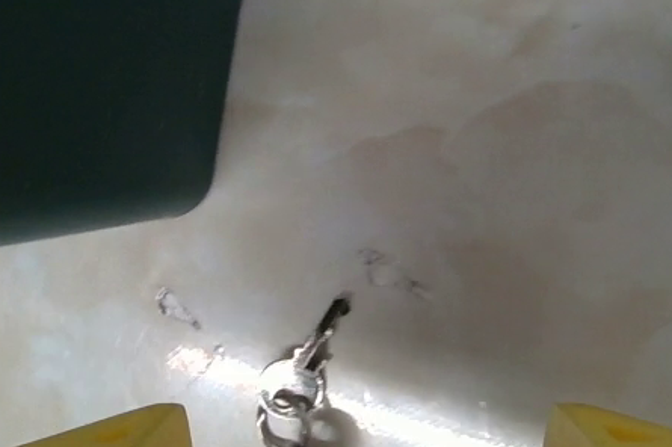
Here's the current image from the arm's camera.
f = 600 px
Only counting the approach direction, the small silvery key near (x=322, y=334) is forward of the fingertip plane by 3 cm.
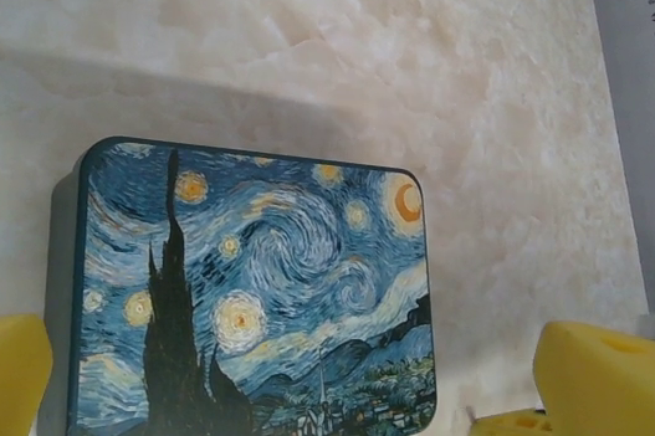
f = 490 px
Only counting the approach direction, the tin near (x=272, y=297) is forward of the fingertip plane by 9 cm.
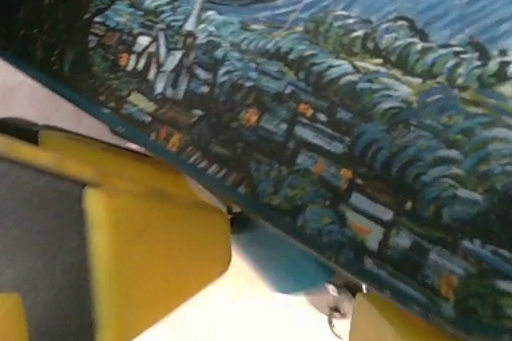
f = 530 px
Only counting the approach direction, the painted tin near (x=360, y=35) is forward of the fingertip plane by 1 cm.
